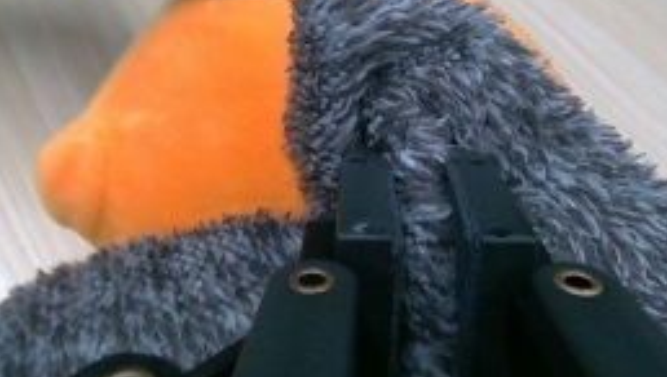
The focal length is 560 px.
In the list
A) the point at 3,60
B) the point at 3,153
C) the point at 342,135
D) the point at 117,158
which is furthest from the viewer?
the point at 3,60

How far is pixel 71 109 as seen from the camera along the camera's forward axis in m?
0.22

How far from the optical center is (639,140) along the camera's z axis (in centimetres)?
26.7

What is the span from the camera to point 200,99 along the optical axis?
0.11 metres

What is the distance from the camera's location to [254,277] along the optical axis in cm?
8.5

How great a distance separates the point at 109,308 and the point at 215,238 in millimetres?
18

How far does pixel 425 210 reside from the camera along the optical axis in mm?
83

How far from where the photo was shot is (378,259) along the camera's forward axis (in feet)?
0.23

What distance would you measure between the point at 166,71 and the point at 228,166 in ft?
0.09

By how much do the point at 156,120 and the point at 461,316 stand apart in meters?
0.07

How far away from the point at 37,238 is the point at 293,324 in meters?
0.15

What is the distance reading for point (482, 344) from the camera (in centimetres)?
7.4

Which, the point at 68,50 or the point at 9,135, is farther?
the point at 68,50

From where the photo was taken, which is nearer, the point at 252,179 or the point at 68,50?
the point at 252,179

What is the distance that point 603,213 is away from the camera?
88 mm

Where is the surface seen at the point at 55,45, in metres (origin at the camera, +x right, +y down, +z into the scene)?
(-0.119, -0.062, 0.241)

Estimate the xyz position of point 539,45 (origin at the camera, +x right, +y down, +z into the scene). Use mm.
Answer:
(114, -79, 301)
